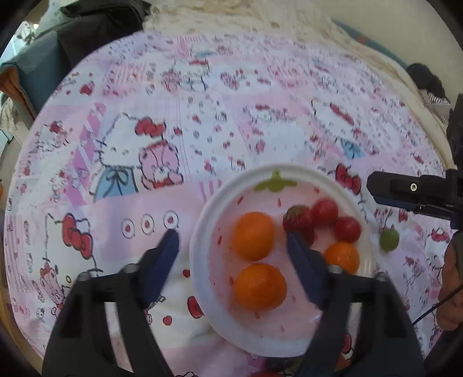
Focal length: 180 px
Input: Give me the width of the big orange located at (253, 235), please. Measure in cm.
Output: 4
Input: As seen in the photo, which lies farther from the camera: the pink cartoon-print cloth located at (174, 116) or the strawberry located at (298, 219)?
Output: pink cartoon-print cloth
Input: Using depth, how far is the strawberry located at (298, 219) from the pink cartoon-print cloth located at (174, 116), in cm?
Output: 20
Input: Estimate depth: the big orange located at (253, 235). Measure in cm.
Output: 15
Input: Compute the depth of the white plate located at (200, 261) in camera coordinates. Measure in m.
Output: 0.13
